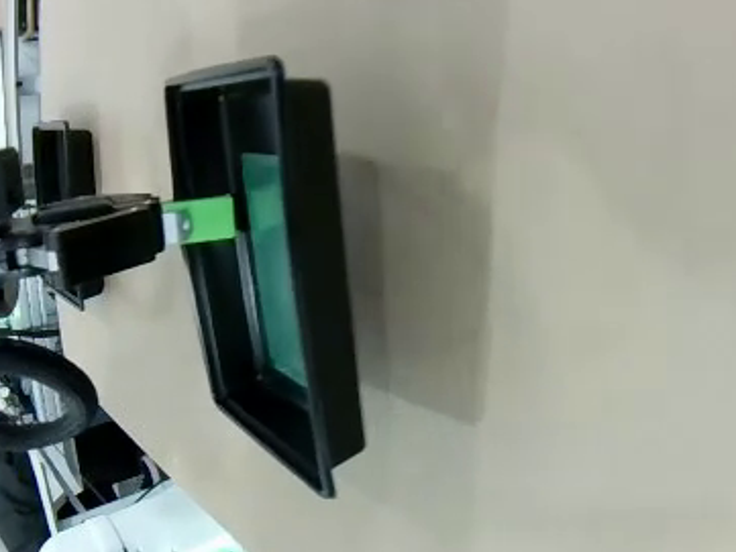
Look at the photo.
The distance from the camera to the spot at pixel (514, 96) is 11.0 inches.
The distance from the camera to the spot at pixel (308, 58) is 15.0 inches.
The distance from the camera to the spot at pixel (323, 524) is 17.9 inches.
